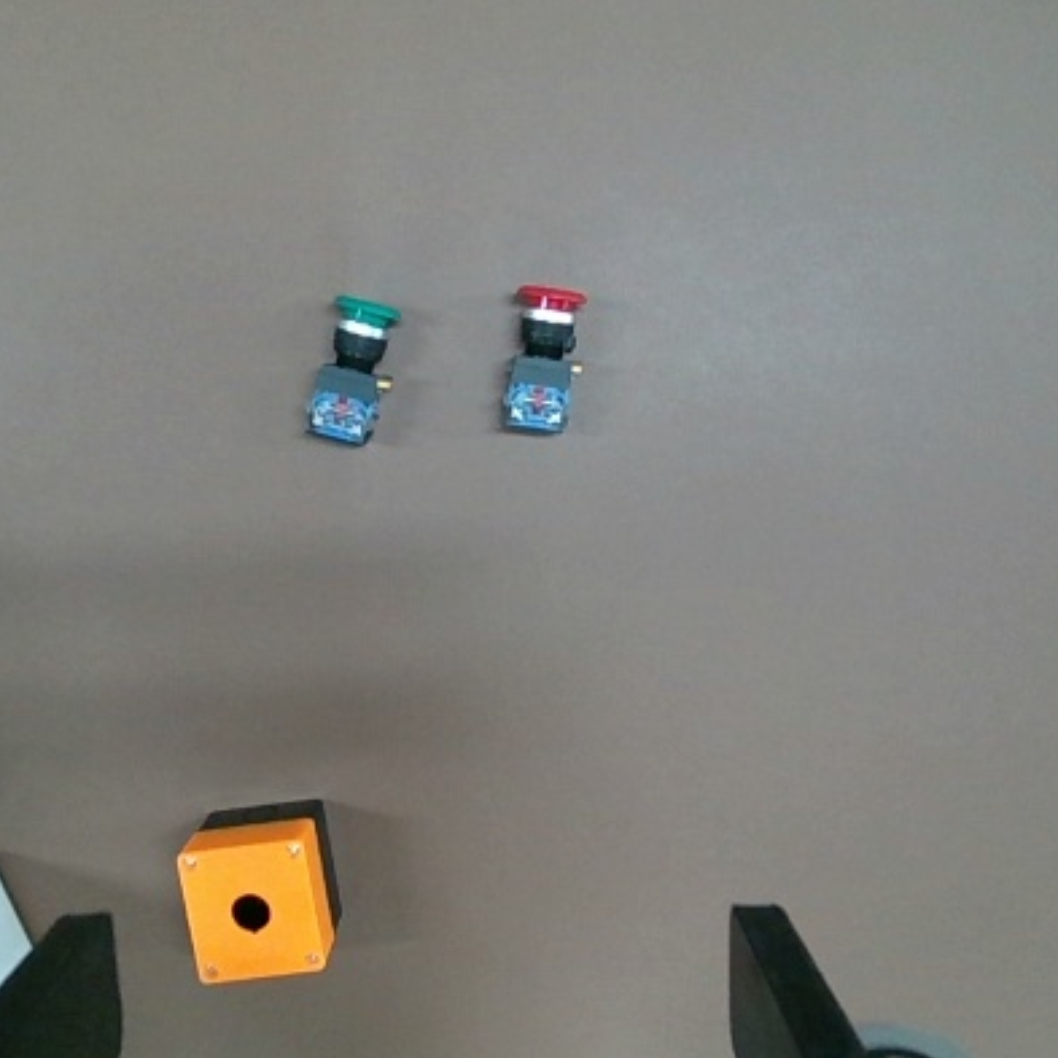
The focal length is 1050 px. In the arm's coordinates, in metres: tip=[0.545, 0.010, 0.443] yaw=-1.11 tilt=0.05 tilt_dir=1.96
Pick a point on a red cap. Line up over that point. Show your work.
Red cap: pixel (550, 300)
Where the gripper would land: (504, 563)
Gap right in the picture ≈ 0.028 m
Gap up in the picture ≈ 0.147 m
Picture right, in the arm's axes = (cos(yaw), sin(yaw)) = (cos(-1.11), sin(-1.11)) = (0.445, -0.896)
Picture up, in the arm's axes = (-sin(yaw), cos(yaw)) = (0.896, 0.445)
Move = gap right · picture right + gap up · picture up = 0.028 · (0.445, -0.896) + 0.147 · (0.896, 0.445) = (0.144, 0.040) m
Target = tip + move = (0.545, 0.010) + (0.144, 0.040) = (0.689, 0.050) m
Distance to move = √(0.144² + 0.040²) = 0.149 m
Lined up to begin with (within 0.02 m)? 0.149 ≥ 0.02, so no
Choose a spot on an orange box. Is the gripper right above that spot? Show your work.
Orange box: pixel (257, 873)
Where the gripper would land: (504, 563)
Gap right in the picture ≈ -0.138 m
Gap up in the picture ≈ -0.165 m
Picture right, in the arm's axes = (cos(yaw), sin(yaw)) = (cos(-1.11), sin(-1.11)) = (0.445, -0.896)
Picture up, in the arm's axes = (-sin(yaw), cos(yaw)) = (0.896, 0.445)
Move = gap right · picture right + gap up · picture up = -0.138 · (0.445, -0.896) + (-0.165) · (0.896, 0.445) = (-0.209, 0.050) m
Target = tip + move = (0.545, 0.010) + (-0.209, 0.050) = (0.336, 0.060) m
Distance to move = √((-0.209)² + 0.050²) = 0.215 m
Lined up (within 0.02 m)? 0.215 ≥ 0.02, so no
